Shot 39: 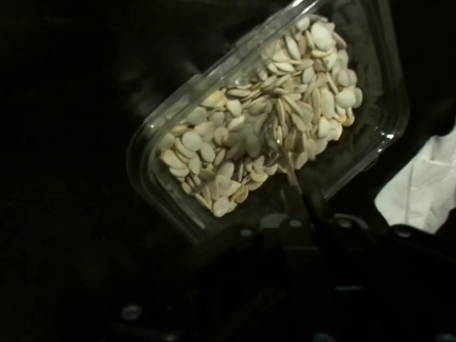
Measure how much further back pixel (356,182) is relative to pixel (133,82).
Depth difference is 14.5 cm.
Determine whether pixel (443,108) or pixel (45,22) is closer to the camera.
Going with pixel (45,22).
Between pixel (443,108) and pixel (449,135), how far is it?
Approximately 3.3 cm.
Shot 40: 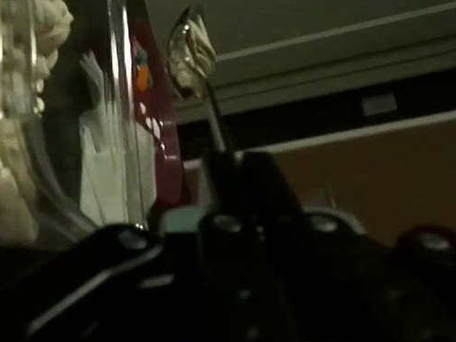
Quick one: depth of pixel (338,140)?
Its depth is about 164.0 cm.
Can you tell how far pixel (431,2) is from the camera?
It's 234.2 cm away.
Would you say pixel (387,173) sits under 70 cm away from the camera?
Nope
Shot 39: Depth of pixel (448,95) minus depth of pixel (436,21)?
About 5.6 cm.
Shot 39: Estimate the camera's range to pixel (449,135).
It's roughly 40.1 cm from the lens.
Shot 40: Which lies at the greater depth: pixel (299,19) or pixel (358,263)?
The farther one is pixel (299,19).
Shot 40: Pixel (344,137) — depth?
The camera is 165.7 cm from pixel (344,137).
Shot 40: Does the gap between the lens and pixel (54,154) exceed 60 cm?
Nope
